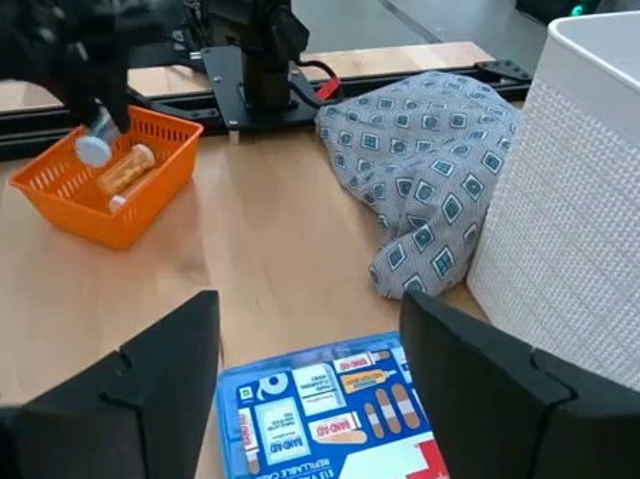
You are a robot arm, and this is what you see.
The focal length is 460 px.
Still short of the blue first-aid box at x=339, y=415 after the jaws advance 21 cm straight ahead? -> No
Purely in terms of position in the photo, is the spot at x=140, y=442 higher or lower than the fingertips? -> Lower
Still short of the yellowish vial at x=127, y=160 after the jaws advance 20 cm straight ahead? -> Yes
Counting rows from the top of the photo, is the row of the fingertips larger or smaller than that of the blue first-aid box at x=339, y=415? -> Smaller
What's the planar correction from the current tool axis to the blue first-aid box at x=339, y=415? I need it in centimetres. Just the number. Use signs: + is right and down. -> [+3.0, +14.4]
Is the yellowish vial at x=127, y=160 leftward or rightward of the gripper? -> left
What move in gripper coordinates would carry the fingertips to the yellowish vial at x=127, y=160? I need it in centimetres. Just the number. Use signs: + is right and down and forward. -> [-16.0, +3.9, +37.3]
